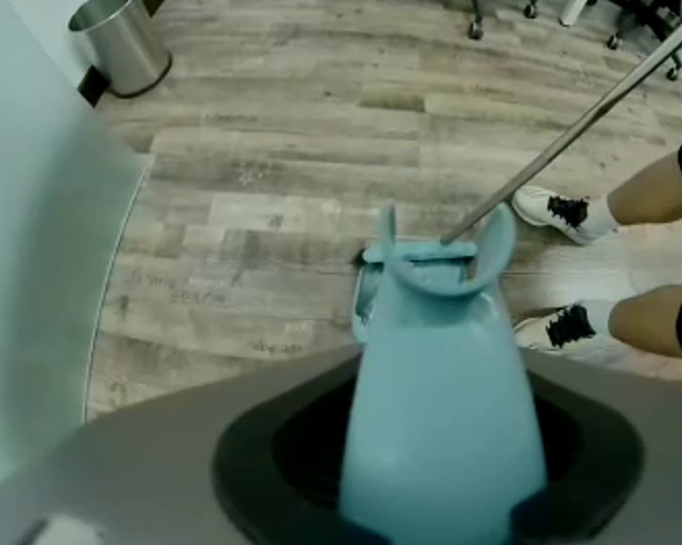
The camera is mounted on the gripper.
The segment joining the surface at [569, 87] and the surface at [218, 364] has a length of 1.408 metres.
From the lens, the surface at [218, 364] is about 0.727 metres away.
The range from the camera to the surface at [236, 335] is 0.736 metres.
Looking through the camera, the surface at [292, 318] is about 0.733 metres away.
The distance separating the surface at [236, 335] and the surface at [184, 188] is roughly 0.407 metres.
The distance from the camera to the surface at [184, 188] comes out to 0.811 metres.
Seen from the camera, the surface at [304, 110] lies at a depth of 0.834 metres.
The surface at [282, 263] has a depth from the camera of 0.757 metres.
